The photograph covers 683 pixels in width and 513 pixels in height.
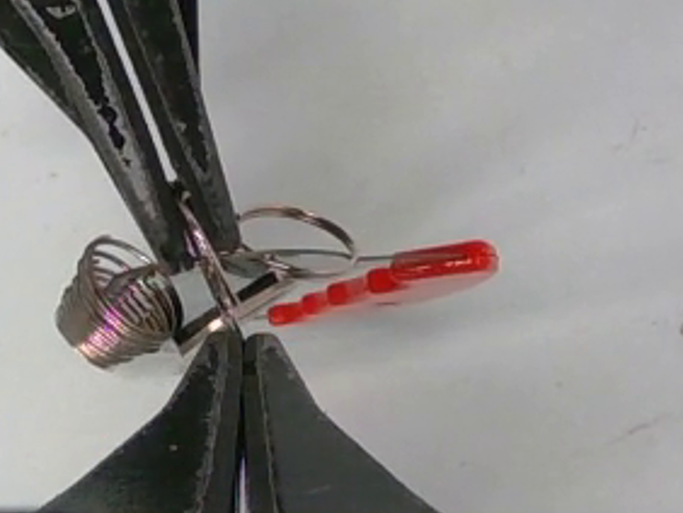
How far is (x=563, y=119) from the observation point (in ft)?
1.10

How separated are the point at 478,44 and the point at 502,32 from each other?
0.01 meters

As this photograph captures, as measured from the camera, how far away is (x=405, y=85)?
13.09 inches

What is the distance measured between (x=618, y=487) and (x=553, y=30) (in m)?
0.16

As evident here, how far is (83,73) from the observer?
130 millimetres

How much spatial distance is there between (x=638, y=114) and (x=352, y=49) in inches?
4.00

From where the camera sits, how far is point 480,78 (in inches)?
13.21

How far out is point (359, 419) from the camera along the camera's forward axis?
0.31 meters

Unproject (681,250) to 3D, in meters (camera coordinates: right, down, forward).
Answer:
(0.114, -0.002, 0.330)

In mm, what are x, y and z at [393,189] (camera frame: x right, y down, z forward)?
(17, -23, 325)

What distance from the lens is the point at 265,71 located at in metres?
0.33

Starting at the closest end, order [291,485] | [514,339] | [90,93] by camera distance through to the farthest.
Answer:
1. [291,485]
2. [90,93]
3. [514,339]

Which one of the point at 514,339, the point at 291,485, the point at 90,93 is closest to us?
the point at 291,485

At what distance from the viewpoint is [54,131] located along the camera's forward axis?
12.45 inches

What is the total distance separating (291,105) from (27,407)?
0.441 ft

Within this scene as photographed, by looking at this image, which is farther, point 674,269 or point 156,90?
point 674,269

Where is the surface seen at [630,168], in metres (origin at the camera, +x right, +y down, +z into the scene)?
(0.098, -0.030, 0.334)

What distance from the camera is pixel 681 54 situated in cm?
34.4

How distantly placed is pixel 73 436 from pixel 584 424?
165 millimetres

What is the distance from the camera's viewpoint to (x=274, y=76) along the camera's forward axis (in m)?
0.33

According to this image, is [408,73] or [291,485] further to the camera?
[408,73]

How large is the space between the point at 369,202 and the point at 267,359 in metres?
0.20

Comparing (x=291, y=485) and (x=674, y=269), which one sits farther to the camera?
(x=674, y=269)
